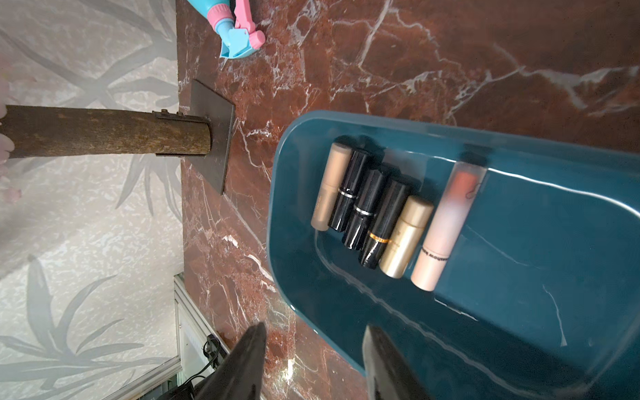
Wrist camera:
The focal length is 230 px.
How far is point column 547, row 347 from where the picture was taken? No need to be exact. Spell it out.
One hundred fifty-two millimetres
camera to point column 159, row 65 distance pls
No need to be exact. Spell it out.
Four hundred eighty millimetres
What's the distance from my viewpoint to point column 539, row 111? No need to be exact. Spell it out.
One hundred forty-three millimetres
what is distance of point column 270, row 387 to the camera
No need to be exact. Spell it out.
Three hundred eighty-five millimetres
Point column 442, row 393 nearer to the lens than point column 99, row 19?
Yes
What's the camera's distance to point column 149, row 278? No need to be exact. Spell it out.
Five hundred ninety-six millimetres
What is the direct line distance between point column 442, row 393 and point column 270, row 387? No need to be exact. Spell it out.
Three hundred twenty-six millimetres
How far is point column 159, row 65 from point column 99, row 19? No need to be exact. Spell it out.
One hundred one millimetres
